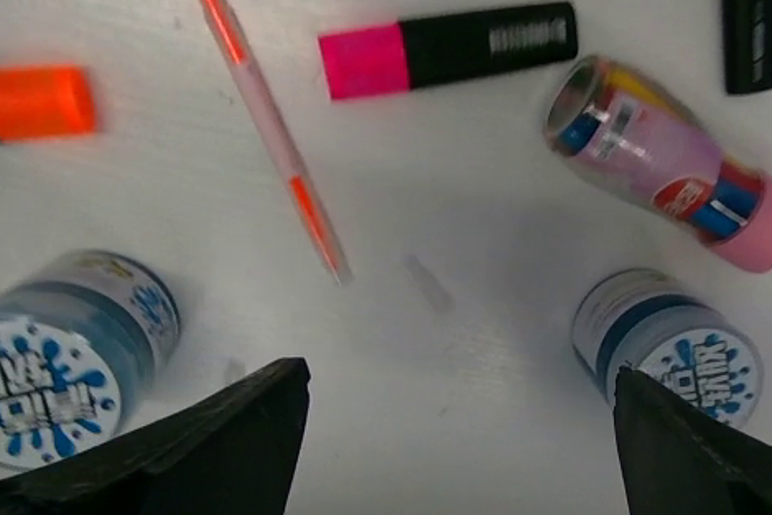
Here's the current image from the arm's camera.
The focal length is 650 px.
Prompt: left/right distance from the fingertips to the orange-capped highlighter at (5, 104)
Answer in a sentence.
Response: The left-right offset of the orange-capped highlighter at (5, 104) with respect to the end effector is 170 mm left.

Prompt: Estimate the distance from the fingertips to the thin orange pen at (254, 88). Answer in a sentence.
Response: The distance separating the thin orange pen at (254, 88) from the fingertips is 175 mm.

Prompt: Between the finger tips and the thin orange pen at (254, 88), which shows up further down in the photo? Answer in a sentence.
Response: In the photo, the finger tips appear further down.

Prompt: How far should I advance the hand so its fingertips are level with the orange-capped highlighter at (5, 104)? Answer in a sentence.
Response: The forward offset of the orange-capped highlighter at (5, 104) from the gripper's fingertips along the approach axis is 123 mm.

